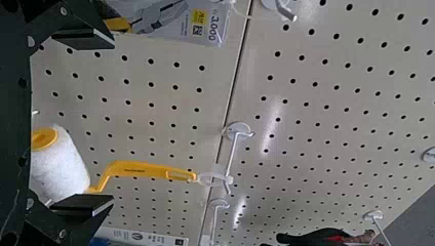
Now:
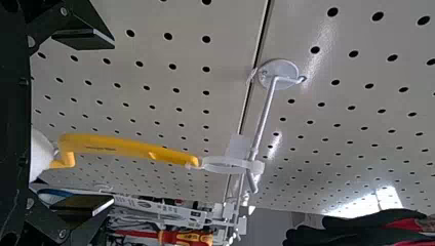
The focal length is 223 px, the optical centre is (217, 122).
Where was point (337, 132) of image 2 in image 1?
[279, 171]
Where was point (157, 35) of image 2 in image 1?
[167, 106]
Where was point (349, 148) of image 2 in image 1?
[289, 184]
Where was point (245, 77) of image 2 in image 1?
[218, 132]
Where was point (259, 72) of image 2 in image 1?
[227, 129]
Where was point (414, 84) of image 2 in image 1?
[314, 137]
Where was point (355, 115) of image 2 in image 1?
[287, 158]
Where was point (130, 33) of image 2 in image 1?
[150, 104]
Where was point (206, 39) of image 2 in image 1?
[196, 109]
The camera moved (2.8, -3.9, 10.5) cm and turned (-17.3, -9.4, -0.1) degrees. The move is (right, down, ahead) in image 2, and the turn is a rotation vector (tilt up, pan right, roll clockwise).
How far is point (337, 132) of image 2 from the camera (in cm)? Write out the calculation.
Same point in image 1: (279, 171)
Lens distortion: small
Without the rotation = (279, 171) rotated by (17.3, 9.4, 0.1) degrees = (319, 104)
Shift in y = 104 − 132 = -28 px
Pixels from centre = 104 − 122 = -18 px
Depth = (focal length × move down − pixels from centre × move ahead) ÷ shift = (223 × (-3.9) − (-18) × 10.5) ÷ (-28) = (-869.7 − (-189)) ÷ (-28) = -680.7 ÷ (-28) = 24.3 cm
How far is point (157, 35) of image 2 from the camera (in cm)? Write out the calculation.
Same point in image 1: (167, 106)
Lens distortion: small
Without the rotation = (167, 106) rotated by (17.3, 9.4, 0.1) degrees = (203, 36)
Shift in x = 203 − 157 = 46 px
Pixels from centre = 203 − 217 = -14 px
Depth = (focal length × move right − pixels from centre × move ahead) ÷ shift = (223 × 2.8 − (-14) × 10.5) ÷ 46 = (624.4 − (-147)) ÷ 46 = 771.4 ÷ 46 = 16.8 cm
